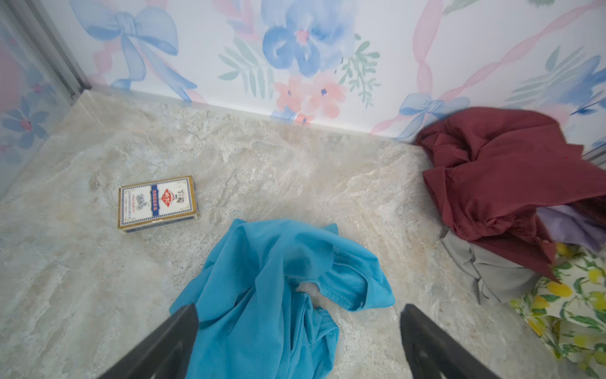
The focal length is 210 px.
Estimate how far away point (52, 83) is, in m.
0.361
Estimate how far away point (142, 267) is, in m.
0.259
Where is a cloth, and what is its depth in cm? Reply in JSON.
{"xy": [264, 334], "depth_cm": 17.6}
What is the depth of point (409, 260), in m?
0.342
